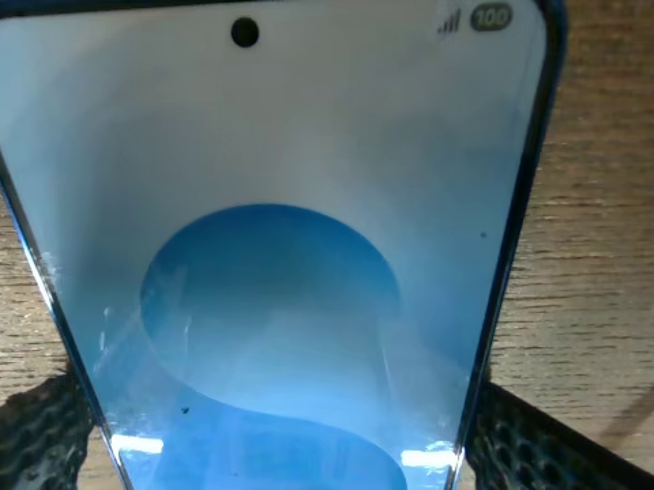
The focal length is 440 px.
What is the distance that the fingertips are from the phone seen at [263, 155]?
Approximately 5.8 centimetres.
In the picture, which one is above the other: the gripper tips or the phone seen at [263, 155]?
The phone seen at [263, 155].
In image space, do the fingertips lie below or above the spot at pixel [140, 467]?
Above.
